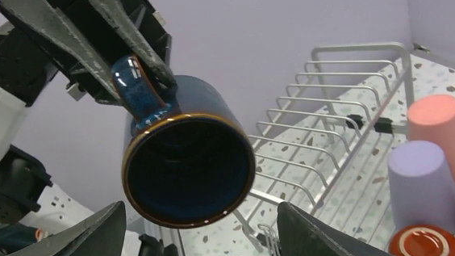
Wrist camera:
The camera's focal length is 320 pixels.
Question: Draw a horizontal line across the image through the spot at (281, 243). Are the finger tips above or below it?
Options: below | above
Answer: above

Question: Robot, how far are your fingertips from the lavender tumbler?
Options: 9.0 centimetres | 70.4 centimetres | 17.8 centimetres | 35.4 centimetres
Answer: 35.4 centimetres

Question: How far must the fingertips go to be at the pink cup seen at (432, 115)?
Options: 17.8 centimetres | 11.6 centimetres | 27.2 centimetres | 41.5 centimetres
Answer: 41.5 centimetres

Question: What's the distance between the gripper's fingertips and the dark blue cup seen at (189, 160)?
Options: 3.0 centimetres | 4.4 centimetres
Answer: 4.4 centimetres

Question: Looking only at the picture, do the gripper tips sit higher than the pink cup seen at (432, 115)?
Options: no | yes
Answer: no

